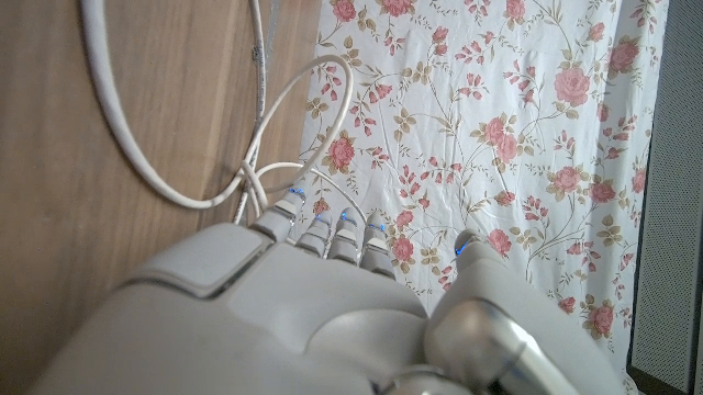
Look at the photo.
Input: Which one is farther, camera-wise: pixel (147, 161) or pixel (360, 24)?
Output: Pixel (360, 24).
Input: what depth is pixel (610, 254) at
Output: 0.589 meters.
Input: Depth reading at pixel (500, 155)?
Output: 0.569 meters.
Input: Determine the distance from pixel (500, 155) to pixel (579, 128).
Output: 0.195 meters.
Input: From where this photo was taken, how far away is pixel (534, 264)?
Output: 0.582 meters.
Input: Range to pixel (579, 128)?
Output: 0.572 meters.
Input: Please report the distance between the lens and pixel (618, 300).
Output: 0.599 meters.
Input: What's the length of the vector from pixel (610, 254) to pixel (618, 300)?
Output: 0.112 meters.
